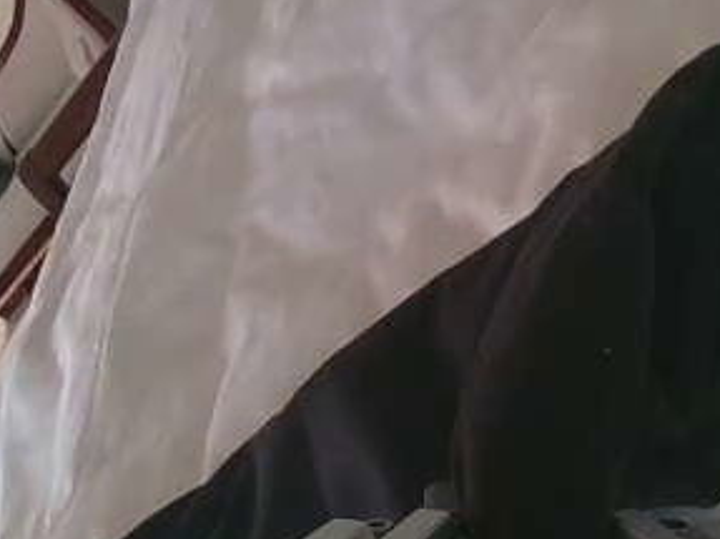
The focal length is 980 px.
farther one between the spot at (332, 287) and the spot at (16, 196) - The spot at (16, 196).
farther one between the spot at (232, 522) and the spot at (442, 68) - The spot at (442, 68).
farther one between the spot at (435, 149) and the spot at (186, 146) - The spot at (186, 146).
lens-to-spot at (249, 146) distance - 0.585 metres.
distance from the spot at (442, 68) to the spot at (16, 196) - 3.227 metres.
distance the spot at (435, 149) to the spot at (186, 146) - 0.286 metres.
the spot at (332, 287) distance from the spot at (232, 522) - 0.119 metres.
